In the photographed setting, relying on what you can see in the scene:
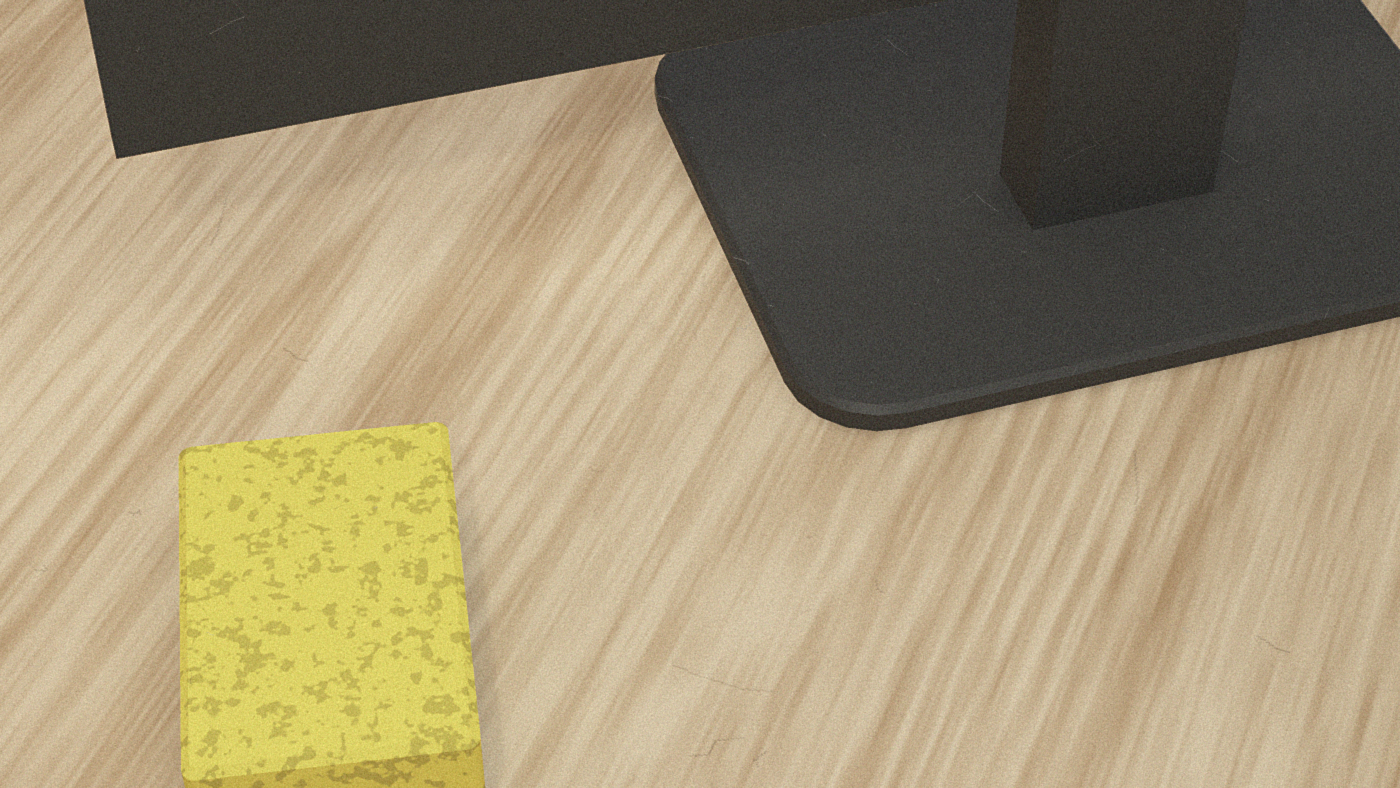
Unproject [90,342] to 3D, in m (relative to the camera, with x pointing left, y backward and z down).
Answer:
(0.166, -0.732, -0.014)

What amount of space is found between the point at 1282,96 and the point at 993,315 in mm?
131

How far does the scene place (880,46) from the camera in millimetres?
807

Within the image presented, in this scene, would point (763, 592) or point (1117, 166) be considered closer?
point (763, 592)

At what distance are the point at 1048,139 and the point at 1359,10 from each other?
15.0 cm

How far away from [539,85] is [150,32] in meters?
0.18

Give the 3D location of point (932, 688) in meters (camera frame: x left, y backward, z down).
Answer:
(-0.056, -0.649, 0.071)

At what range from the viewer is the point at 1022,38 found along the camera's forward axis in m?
0.72

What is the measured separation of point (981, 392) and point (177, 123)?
21.8cm

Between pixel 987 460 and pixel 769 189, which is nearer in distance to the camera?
pixel 987 460

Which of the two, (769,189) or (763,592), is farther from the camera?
(769,189)

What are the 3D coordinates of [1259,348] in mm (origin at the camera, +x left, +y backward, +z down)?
(-152, -728, -12)

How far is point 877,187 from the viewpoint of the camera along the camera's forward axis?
76.2cm

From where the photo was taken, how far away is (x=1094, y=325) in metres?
0.72

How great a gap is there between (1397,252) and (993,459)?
0.14 metres

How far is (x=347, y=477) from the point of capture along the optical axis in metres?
0.65

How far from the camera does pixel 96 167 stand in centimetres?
78.3

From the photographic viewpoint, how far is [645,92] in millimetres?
808

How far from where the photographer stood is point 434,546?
0.64 m

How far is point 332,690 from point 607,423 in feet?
0.44

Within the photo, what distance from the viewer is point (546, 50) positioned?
688 mm
